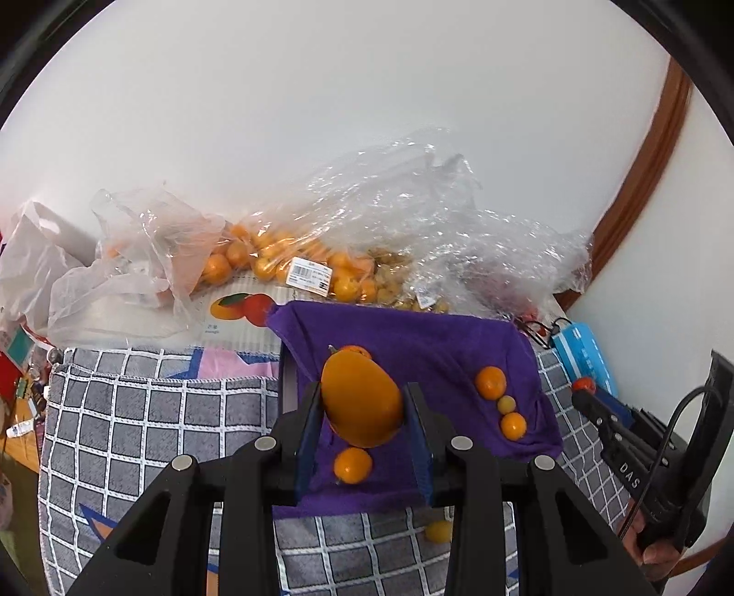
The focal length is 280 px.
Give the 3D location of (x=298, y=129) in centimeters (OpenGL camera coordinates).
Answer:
(-8.0, 23.7, -29.0)

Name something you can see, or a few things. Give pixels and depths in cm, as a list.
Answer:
- small orange [438, 531]: 19.7 cm
- checked tablecloth [138, 413]: 20.1 cm
- large orange mango [361, 402]: 10.5 cm
- purple cloth [427, 339]: 35.2 cm

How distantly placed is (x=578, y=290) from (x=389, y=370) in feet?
1.453

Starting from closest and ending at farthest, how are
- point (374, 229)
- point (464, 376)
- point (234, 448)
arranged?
point (234, 448) < point (464, 376) < point (374, 229)

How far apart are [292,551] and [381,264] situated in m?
0.361

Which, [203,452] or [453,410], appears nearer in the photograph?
[203,452]

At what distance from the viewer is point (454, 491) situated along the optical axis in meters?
0.064

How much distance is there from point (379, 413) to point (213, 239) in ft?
0.941

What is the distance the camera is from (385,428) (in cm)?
10.6

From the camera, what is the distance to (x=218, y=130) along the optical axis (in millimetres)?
263

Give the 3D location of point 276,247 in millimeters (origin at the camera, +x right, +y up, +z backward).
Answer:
(-110, 91, -343)

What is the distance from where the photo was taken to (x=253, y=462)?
0.067 m

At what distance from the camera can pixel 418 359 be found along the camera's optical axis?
33.4 centimetres

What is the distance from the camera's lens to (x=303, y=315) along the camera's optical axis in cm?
30.2

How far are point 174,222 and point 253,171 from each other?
0.147 meters

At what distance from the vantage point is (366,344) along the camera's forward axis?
32.7 centimetres

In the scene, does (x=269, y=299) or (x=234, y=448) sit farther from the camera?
(x=269, y=299)

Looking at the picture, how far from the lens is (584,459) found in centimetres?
28.4
